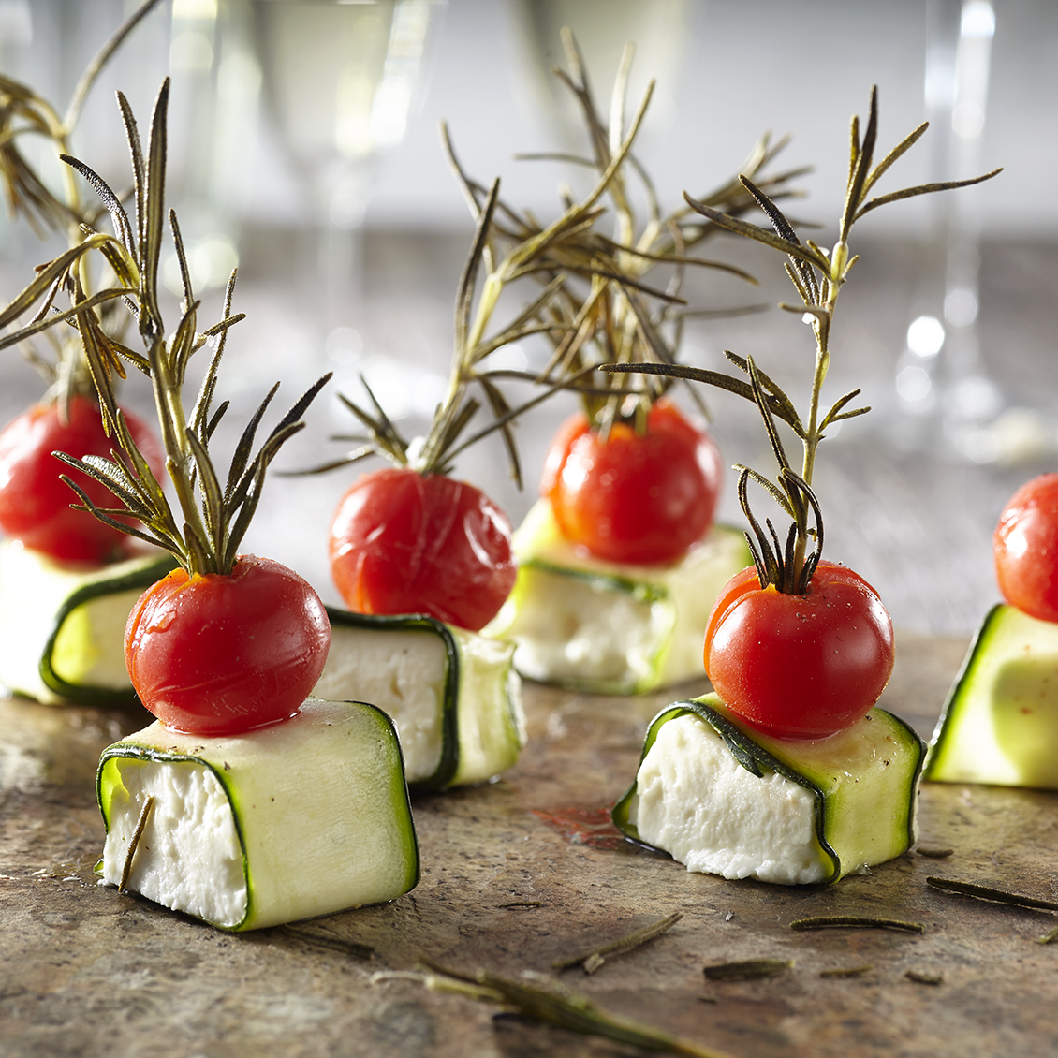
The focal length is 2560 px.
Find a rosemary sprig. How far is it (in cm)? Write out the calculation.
Position in the image: (817, 315)
Opposite edges: (763, 585), (873, 87)
Size in the image = sqrt((873 - 763)^2 + (585 - 87)^2) = 510 px
True size: about 6.5 cm
Depth = focal length * true size / size in the image = 2560 * 6.5 / 510 = 32.6 cm
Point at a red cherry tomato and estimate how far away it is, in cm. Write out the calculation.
Position in the image: (227, 647)
Opposite edges: (129, 670), (329, 623)
Size in the image = sqrt((329 - 129)^2 + (670 - 623)^2) = 205 px
True size: about 2.6 cm
Depth = focal length * true size / size in the image = 2560 * 2.6 / 205 = 32.5 cm
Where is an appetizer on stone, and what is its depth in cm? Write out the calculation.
Position in the image: (218, 636)
Opposite edges: (120, 101), (288, 917)
Size in the image = sqrt((288 - 120)^2 + (917 - 101)^2) = 833 px
True size: about 10.6 cm
Depth = focal length * true size / size in the image = 2560 * 10.6 / 833 = 32.6 cm
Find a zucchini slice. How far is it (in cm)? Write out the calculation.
Position in the image: (263, 818)
Opposite edges: (106, 824), (409, 810)
Size in the image = sqrt((409 - 106)^2 + (824 - 810)^2) = 303 px
True size: about 3.9 cm
Depth = focal length * true size / size in the image = 2560 * 3.9 / 303 = 33.0 cm
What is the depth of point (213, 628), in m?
0.325
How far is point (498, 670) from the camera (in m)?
0.376
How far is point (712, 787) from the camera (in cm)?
34.1
